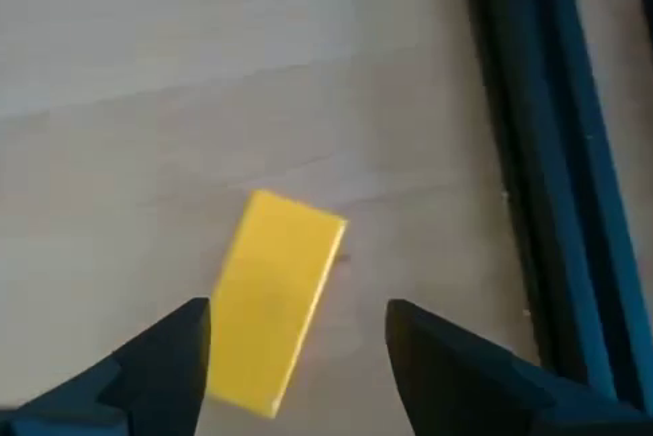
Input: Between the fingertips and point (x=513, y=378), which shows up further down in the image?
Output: point (x=513, y=378)
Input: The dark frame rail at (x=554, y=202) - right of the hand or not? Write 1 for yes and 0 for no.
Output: 1
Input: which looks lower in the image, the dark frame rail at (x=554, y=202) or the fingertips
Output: the fingertips
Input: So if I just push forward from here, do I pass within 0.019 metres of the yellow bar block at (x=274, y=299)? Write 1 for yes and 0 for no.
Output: 1
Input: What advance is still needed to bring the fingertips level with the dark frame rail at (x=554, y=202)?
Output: 2.7 centimetres
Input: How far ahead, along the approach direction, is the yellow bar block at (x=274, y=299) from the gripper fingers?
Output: 1.6 centimetres
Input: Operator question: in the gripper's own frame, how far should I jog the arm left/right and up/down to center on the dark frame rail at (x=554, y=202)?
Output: 7.5 centimetres right and 2.1 centimetres up
